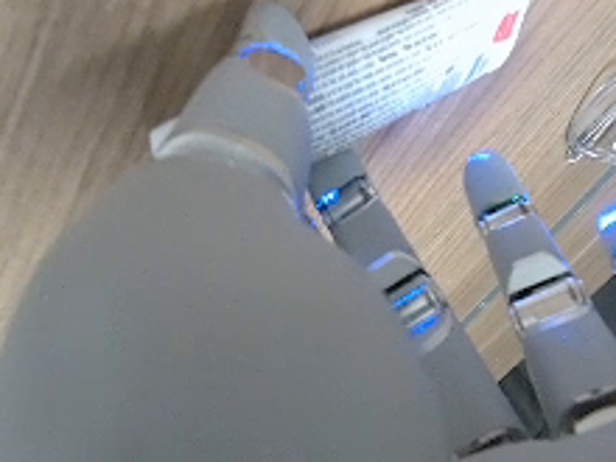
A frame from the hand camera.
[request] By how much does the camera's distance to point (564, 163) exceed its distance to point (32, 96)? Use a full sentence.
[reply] The difference in camera distance, point (564, 163) minus point (32, 96), is 18.6cm.
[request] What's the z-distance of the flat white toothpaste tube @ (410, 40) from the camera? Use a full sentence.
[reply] Relative to the camera, the flat white toothpaste tube @ (410, 40) sits at a depth of 17.0cm.
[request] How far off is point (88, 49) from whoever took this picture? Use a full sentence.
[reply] As far as I can tell, point (88, 49) is 12.8cm from the camera.
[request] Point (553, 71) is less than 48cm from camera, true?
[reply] yep
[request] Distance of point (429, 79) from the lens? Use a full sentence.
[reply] The z-distance from the camera to point (429, 79) is 18.6cm.
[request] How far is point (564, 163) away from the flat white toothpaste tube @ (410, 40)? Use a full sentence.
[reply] The actual distance between point (564, 163) and the flat white toothpaste tube @ (410, 40) is close to 17.8cm.
